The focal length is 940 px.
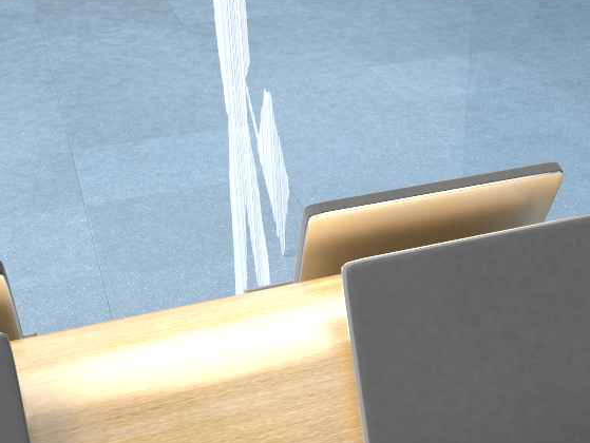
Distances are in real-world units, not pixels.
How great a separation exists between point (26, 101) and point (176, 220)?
1391mm

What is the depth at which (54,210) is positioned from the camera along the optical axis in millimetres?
3465

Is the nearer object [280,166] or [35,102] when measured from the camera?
[280,166]

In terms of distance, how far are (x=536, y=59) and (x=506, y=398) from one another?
3518mm

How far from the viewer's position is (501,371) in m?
1.48

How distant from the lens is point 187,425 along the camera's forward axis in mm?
1429

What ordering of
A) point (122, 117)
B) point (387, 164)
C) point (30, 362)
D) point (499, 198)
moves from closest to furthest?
1. point (30, 362)
2. point (499, 198)
3. point (387, 164)
4. point (122, 117)

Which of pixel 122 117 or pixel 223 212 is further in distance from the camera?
pixel 122 117

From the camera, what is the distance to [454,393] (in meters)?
1.46

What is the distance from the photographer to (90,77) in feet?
15.2

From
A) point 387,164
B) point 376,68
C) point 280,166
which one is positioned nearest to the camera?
point 280,166

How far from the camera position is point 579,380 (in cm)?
152

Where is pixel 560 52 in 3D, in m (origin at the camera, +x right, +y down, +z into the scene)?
(1.39, -0.89, 4.79)

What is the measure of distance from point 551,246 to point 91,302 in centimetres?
180

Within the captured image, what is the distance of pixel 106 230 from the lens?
10.9 ft

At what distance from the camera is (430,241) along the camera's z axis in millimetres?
1711

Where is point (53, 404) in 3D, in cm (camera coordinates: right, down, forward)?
(-34, 26, 138)

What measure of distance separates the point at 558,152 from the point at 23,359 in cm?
280

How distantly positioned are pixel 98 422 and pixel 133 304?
154 cm

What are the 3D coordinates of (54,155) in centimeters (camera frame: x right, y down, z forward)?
(-96, -26, 387)

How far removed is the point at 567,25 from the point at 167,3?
235 cm

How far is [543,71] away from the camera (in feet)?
14.9
